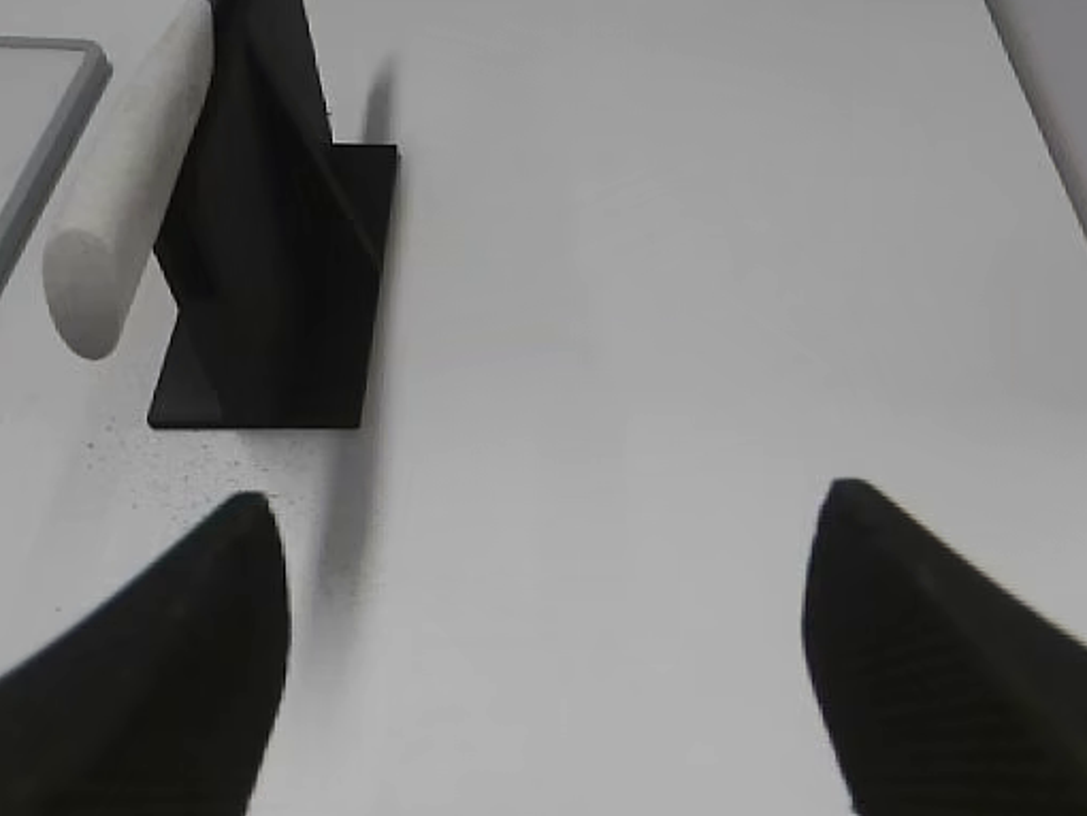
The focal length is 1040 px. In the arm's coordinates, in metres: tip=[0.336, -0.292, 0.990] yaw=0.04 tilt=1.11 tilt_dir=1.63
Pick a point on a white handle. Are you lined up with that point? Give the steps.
White handle: at (101, 241)
Going straight down, the gripper lands: below the picture
Offset right in the picture ≈ -0.106 m
Offset up in the picture ≈ 0.122 m
Picture right, in the arm's axes = (cos(yaw), sin(yaw)) = (cos(0.04), sin(0.04)) = (0.999, 0.040)
Picture up, in the arm's axes = (-sin(yaw), cos(yaw)) = (-0.040, 0.999)
Move = offset right × picture right + offset up × picture up = -0.106 × (0.999, 0.040) + 0.122 × (-0.040, 0.999) = (-0.111, 0.118) m
Target = tip + move = (0.336, -0.292) + (-0.111, 0.118) = (0.225, -0.174) m
Distance to move = √((-0.111)² + 0.118²) = 0.162 m
Lined up (within 0.02 m)? 0.162 ≥ 0.02, so no
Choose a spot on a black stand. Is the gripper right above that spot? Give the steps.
Black stand: at (271, 241)
Going straight down, the gripper lands: below the picture
Offset right in the picture ≈ -0.101 m
Offset up in the picture ≈ 0.212 m
Picture right, in the arm's axes = (cos(yaw), sin(yaw)) = (cos(0.04), sin(0.04)) = (0.999, 0.040)
Picture up, in the arm's axes = (-sin(yaw), cos(yaw)) = (-0.040, 0.999)
Move = offset right × picture right + offset up × picture up = -0.101 × (0.999, 0.040) + 0.212 × (-0.040, 0.999) = (-0.109, 0.208) m
Target = tip + move = (0.336, -0.292) + (-0.109, 0.208) = (0.227, -0.084) m
Distance to move = √((-0.109)² + 0.208²) = 0.235 m
Lined up (within 0.02 m)? 0.235 ≥ 0.02, so no
